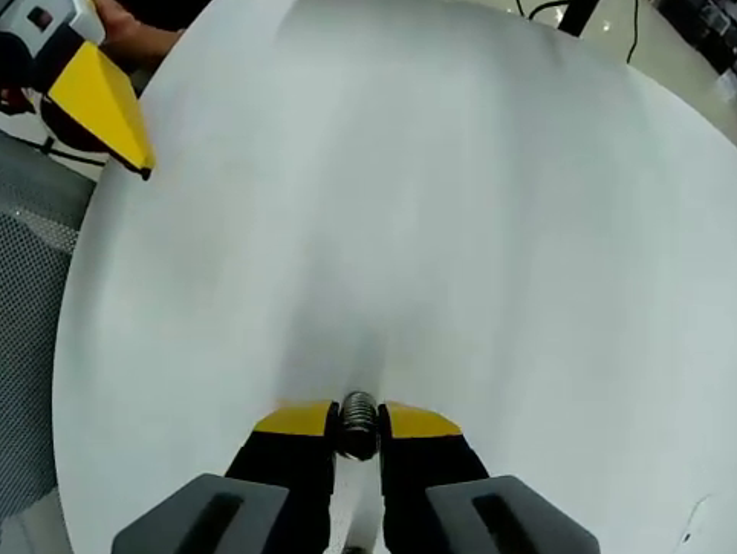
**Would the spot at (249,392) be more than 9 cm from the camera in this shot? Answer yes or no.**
Yes

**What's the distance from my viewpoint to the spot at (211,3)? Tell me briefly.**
Estimated at 21.7 cm.

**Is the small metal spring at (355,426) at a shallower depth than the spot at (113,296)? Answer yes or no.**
Yes

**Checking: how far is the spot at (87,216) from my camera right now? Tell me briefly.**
Roughly 16.6 cm from the viewpoint.

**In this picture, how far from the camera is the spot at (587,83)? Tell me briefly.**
Around 19.5 cm.

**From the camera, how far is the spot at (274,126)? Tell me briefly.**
Roughly 17.8 cm from the viewpoint.

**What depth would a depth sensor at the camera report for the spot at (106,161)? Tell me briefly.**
Roughly 17.7 cm from the viewpoint.

